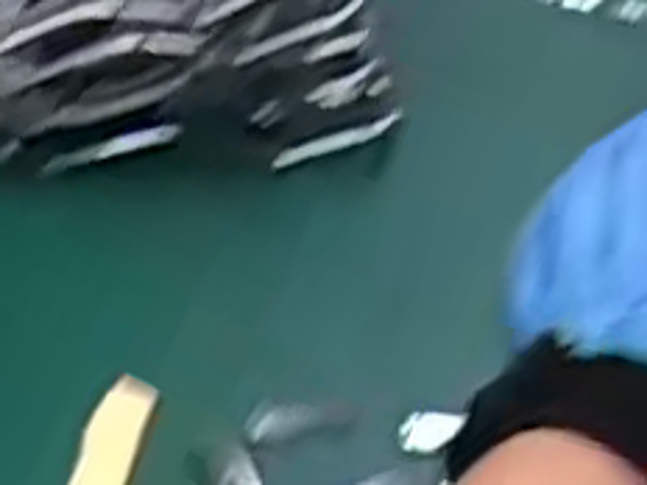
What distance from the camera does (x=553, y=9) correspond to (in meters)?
0.609

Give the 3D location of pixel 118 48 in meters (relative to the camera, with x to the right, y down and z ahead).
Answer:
(-0.061, -0.058, 0.488)

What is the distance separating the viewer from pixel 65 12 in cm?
48.0

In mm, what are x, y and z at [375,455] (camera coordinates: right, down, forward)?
(13, 55, 437)

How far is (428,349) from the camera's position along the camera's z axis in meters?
0.609

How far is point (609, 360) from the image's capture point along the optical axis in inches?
11.07

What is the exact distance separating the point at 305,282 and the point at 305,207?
45 mm

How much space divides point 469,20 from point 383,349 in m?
0.121

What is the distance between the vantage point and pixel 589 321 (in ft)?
0.960

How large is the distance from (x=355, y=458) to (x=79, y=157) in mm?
138

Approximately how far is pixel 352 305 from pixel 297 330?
0.083ft

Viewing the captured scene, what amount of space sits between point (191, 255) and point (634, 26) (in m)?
0.180

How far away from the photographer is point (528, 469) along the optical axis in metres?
0.269

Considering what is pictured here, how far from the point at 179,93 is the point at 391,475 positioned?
14.4cm

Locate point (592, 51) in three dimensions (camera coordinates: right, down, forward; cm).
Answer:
(9.4, -6.8, 61.5)

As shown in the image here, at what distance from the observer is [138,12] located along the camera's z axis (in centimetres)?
48.8

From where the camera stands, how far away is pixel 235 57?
507 mm

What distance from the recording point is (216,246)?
56.5 centimetres
